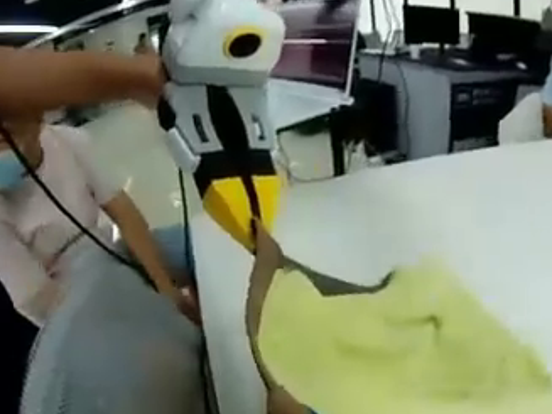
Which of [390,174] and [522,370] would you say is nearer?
[522,370]

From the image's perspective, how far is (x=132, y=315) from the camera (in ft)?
1.106

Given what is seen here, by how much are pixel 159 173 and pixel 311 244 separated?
284.6 centimetres

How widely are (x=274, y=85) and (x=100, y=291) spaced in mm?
746

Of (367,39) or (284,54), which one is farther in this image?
(367,39)

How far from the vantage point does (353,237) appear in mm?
536

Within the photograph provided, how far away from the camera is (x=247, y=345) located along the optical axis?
0.388 metres

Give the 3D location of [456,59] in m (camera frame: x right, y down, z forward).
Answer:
(1.214, -1.087, 2.136)

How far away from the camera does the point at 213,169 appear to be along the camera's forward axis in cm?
22.9

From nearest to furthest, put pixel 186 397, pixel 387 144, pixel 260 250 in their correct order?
pixel 260 250 < pixel 186 397 < pixel 387 144

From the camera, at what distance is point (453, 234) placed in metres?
0.502

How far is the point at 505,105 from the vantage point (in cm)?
202.3

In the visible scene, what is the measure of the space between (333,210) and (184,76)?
42.0 cm

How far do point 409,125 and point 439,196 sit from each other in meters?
2.034

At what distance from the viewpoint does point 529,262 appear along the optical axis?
41.6cm

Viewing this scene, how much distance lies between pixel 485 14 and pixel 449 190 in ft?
11.410

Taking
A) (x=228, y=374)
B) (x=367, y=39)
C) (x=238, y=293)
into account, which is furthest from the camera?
(x=367, y=39)

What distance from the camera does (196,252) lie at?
572 mm

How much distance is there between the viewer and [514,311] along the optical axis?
34.8cm

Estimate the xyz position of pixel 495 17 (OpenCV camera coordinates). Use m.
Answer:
(2.074, -2.016, 2.718)

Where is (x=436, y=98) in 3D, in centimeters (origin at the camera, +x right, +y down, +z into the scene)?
(100.9, -74.0, 209.1)

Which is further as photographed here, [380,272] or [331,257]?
[331,257]

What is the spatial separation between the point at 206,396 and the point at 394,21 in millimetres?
5611
